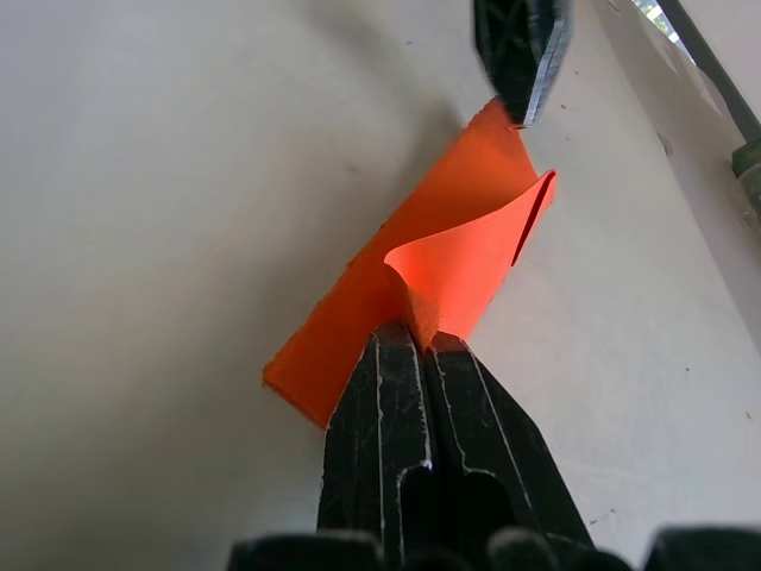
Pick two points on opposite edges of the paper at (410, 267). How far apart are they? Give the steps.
Physical span ≈ 3.6 cm
Edge pixels: (374, 236), (474, 322)
Apparent span = sqrt((474 - 374)^2 + (322 - 236)^2) = 132 px
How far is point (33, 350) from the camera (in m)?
0.07
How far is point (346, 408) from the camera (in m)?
0.07
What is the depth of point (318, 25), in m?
0.15
